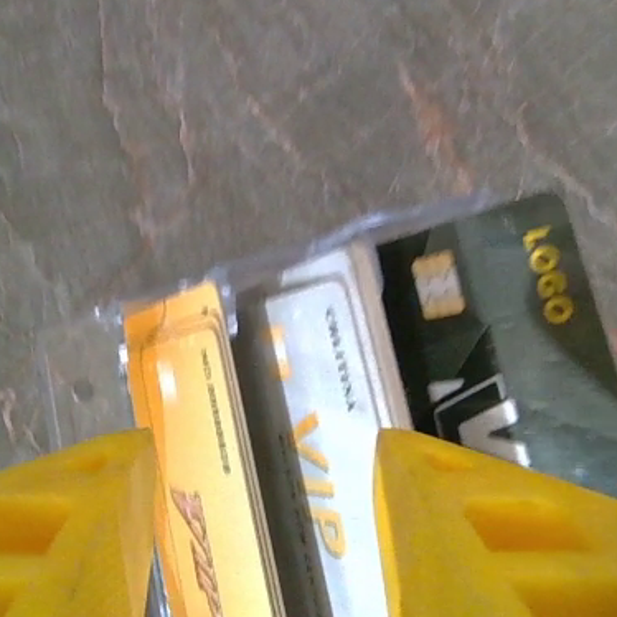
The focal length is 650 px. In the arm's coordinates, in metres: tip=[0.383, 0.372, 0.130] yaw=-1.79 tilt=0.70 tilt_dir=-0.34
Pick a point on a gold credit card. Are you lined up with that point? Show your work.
Gold credit card: at (213, 540)
Spot straight below the gripper: (250, 437)
Error right in the picture ≈ -0.006 m
Error up in the picture ≈ -0.022 m
Picture right, in the arm's axes = (cos(yaw), sin(yaw)) = (cos(-1.79), sin(-1.79)) = (-0.217, -0.976)
Picture up, in the arm's axes = (-sin(yaw), cos(yaw)) = (0.976, -0.217)
Move = error right × picture right + error up × picture up = -0.006 × (-0.217, -0.976) + (-0.022) × (0.976, -0.217) = (-0.020, 0.011) m
Goal = tip + move = (0.383, 0.372) + (-0.020, 0.011) = (0.363, 0.383) m
Length of the move = √((-0.020)² + 0.011²) = 0.023 m
Lined up (within 0.02 m)? 0.023 ≥ 0.02, so no
